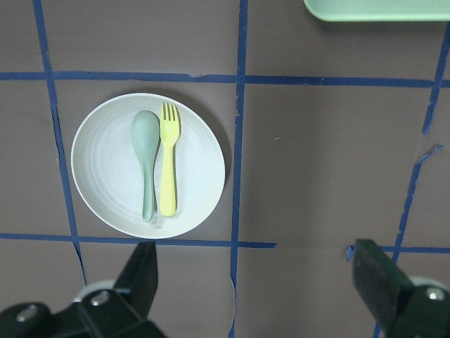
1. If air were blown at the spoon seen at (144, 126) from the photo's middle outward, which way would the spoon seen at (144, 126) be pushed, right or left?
Left
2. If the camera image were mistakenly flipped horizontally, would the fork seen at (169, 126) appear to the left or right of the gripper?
Right
